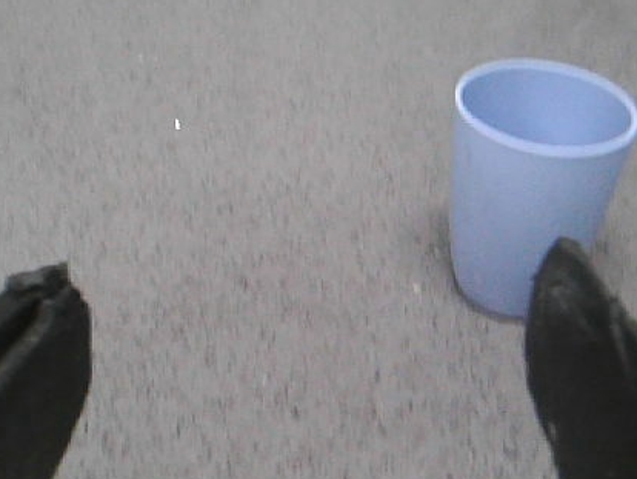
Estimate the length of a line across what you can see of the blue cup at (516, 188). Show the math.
Actual size ≈ 6.9 cm
Edge pixels: (452, 186), (613, 193)
Size in pixels = sqrt((613 - 452)^2 + (193 - 186)^2) = 161 px
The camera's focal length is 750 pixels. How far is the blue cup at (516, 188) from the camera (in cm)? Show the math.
Depth = focal length * actual size / size in pixels = 750 * 6.9 / 161 = 32.1 cm
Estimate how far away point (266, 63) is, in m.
0.60
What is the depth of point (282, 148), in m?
0.50
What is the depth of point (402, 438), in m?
0.31
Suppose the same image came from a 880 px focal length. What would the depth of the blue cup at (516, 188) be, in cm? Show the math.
Depth = focal length * actual size / size in pixels = 880 * 6.9 / 161 = 37.7 cm
